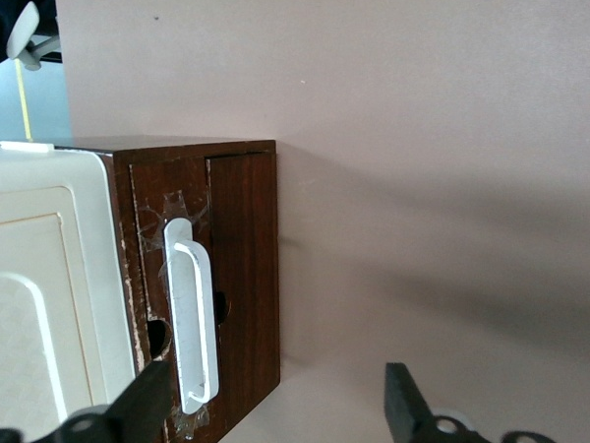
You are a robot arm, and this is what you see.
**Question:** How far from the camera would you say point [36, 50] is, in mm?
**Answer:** 1195

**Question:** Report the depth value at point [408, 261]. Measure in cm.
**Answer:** 40.2

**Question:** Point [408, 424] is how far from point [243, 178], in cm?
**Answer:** 33.8

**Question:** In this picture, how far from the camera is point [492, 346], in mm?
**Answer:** 372

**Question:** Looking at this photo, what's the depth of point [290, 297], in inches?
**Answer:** 20.1

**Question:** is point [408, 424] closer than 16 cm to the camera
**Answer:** yes

